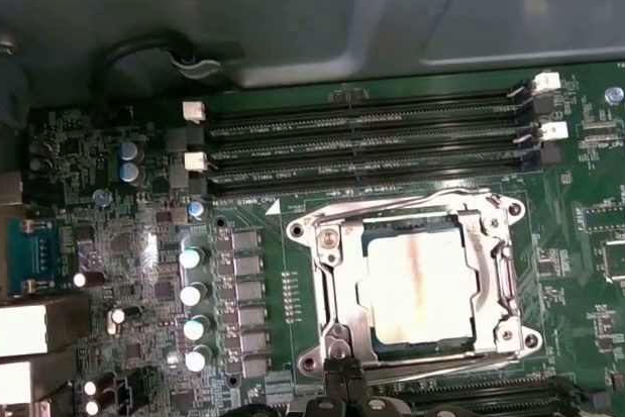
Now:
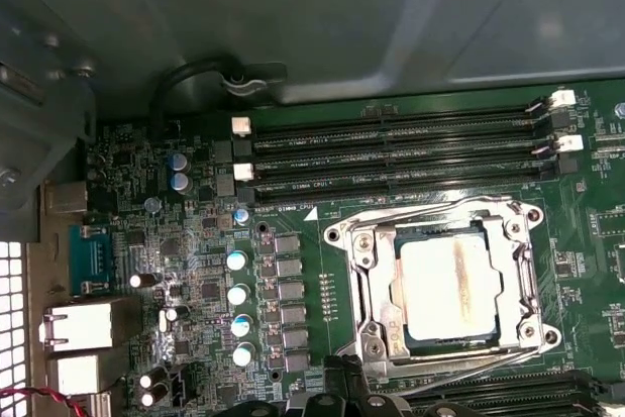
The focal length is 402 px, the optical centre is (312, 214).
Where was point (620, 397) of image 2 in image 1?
[603, 406]
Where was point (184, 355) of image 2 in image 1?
[136, 359]
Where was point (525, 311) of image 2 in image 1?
[503, 313]
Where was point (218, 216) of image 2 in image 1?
[173, 210]
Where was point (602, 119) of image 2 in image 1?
[591, 105]
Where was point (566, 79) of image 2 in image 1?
[553, 61]
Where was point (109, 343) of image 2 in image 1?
[44, 349]
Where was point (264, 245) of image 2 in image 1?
[221, 241]
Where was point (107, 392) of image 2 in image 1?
[47, 400]
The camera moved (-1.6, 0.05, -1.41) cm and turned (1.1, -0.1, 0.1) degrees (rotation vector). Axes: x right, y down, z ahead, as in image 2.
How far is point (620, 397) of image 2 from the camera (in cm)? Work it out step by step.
Same point in image 1: (603, 406)
Lens distortion: small
Corrected for the turn = (603, 406) rotated by (-1.1, 0.1, -0.1) degrees = (607, 415)
Shift in y = 415 - 397 = 18 px
Pixels from centre = 415 - 214 = 201 px
Depth = (focal length * move down - pixels from centre * move ahead) / shift = (402 * 0.05 - 201 * (-1.41)) / 18 = (20.1 - (-283.41)) / 18 = 303.51 / 18 = 16.9 cm
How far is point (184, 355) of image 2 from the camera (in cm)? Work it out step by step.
Same point in image 1: (136, 359)
Lens distortion: small
Corrected for the turn = (136, 359) rotated by (-1.1, 0.1, -0.1) degrees = (136, 368)
Shift in x = 136 - 184 = -48 px
Pixels from centre = 136 - 312 = -176 px
Depth = (focal length * move right - pixels from centre * move ahead) / shift = (402 * (-1.6) - (-176) * (-1.41)) / (-48) = (-643.2 - 248.16) / (-48) = -891.36 / (-48) = 18.6 cm
